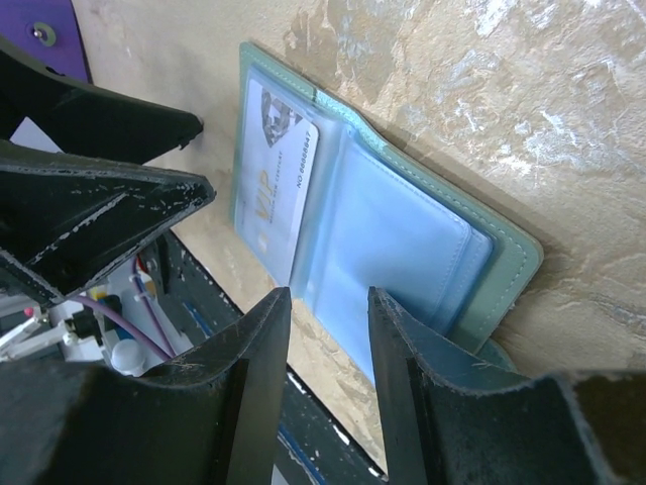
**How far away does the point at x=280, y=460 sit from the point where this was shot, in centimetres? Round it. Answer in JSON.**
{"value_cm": 30}

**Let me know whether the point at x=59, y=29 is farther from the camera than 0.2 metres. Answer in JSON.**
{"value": true}

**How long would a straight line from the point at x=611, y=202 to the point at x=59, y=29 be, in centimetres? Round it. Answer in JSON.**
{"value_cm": 49}

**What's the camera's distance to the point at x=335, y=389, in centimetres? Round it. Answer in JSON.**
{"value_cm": 22}

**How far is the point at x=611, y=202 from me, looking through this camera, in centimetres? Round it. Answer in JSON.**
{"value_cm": 9}

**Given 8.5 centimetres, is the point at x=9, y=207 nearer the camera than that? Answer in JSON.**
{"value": false}

